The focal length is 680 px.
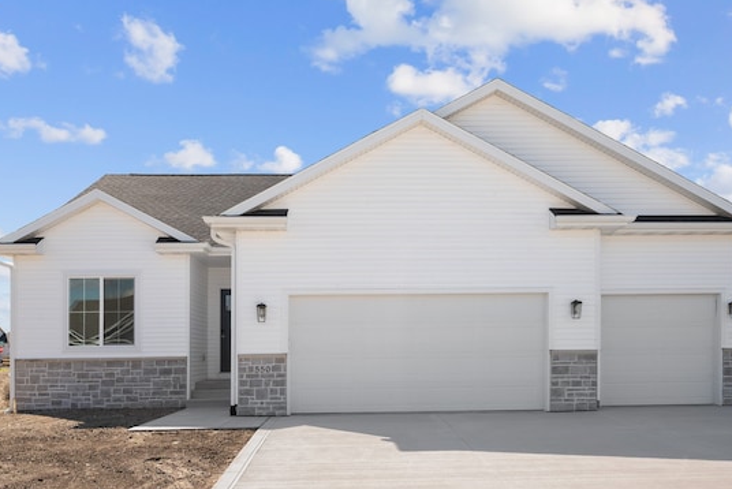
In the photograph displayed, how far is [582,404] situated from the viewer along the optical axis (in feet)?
40.1

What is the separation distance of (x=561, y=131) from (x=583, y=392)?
517cm

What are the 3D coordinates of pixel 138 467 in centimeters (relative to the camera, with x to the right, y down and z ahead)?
(-278, 273, 844)

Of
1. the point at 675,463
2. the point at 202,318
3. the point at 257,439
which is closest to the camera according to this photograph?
the point at 675,463

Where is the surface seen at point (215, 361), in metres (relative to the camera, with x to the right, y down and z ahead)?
(-3.40, 2.63, 15.47)

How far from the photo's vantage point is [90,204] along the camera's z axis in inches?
532

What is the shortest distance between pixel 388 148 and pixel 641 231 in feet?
16.6

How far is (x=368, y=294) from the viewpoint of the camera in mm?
12131

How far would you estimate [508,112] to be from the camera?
13796 mm

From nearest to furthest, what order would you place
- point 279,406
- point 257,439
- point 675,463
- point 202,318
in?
1. point 675,463
2. point 257,439
3. point 279,406
4. point 202,318

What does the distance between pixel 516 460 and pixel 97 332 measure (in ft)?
29.4

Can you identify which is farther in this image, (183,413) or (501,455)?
(183,413)

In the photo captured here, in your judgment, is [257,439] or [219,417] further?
[219,417]

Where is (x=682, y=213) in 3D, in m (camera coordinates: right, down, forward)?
(6.34, -0.62, 13.55)

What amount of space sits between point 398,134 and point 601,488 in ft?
23.0

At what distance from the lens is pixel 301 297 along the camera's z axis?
1220 centimetres

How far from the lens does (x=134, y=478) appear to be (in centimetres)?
797

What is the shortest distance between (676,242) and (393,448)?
7409mm

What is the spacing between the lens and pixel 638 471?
307 inches

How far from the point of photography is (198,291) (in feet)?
47.8

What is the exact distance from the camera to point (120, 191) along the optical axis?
1705 cm

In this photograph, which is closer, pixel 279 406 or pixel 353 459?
pixel 353 459

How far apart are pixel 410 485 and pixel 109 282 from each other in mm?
8635
